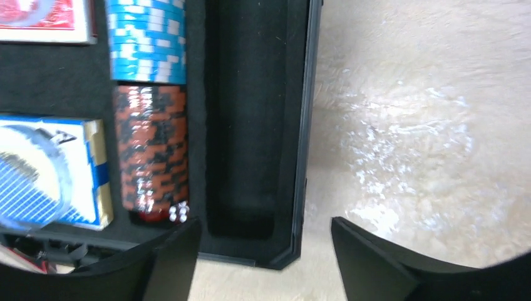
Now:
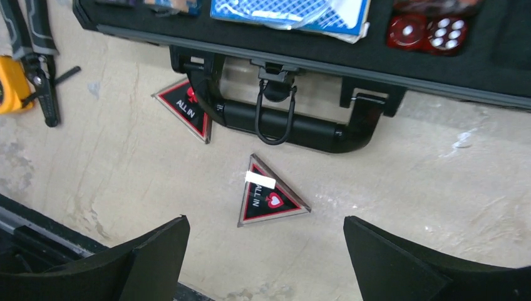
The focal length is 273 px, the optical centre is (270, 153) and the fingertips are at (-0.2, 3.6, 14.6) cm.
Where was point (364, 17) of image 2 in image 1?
[100, 213]
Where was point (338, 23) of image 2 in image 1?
[81, 219]
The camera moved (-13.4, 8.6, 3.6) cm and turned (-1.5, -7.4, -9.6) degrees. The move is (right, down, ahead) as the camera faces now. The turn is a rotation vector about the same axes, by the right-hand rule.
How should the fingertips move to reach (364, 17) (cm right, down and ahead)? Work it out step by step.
Match in image 1: (100, 213)
Lens distortion: small
Without the rotation = (100, 213) rotated by (1.5, 7.4, 9.6) degrees = (140, 178)
Parallax in x = 140 − 364 = -224 px
Pixels from centre = 140 − 270 = -130 px
Depth = (focal length × move right − pixels from centre × move ahead) ÷ parallax = (273 × (-13.4) − (-130) × 3.6) ÷ (-224) = (-3658.2 − (-468)) ÷ (-224) = -3190.2 ÷ (-224) = 14.2 cm
Right of the camera = (x − centre x) × depth ÷ focal length = (364 − 270) × 14.2 ÷ 273 = 4.9 cm
Down from the camera = (y − centre y) × depth ÷ focal length = (17 − 153) × 14.2 ÷ 273 = -7.1 cm
From the fingertips = (right, down, depth) − fingertips = (4.9, -7.1, 14.2) − (-0.2, 3.6, 14.6) = (5.1, -10.7, -0.4) cm
Is that point where the fingertips would close? no
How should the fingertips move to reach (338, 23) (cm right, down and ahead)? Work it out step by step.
Match in image 1: (81, 219)
Lens distortion: small
Without the rotation = (81, 219) rotated by (1.5, 7.4, 9.6) degrees = (123, 180)
Parallax in x = 123 − 338 = -215 px
Pixels from centre = 123 − 270 = -147 px
Depth = (focal length × move right − pixels from centre × move ahead) ÷ parallax = (273 × (-13.4) − (-147) × 3.6) ÷ (-215) = (-3658.2 − (-529.2)) ÷ (-215) = -3129 ÷ (-215) = 14.6 cm
Right of the camera = (x − centre x) × depth ÷ focal length = (338 − 270) × 14.6 ÷ 273 = 3.6 cm
Down from the camera = (y − centre y) × depth ÷ focal length = (23 − 153) × 14.6 ÷ 273 = -7.0 cm
From the fingertips = (right, down, depth) − fingertips = (3.6, -7.0, 14.6) − (-0.2, 3.6, 14.6) = (3.8, -10.6, 0.0) cm
Is that point where the fingertips would close? no
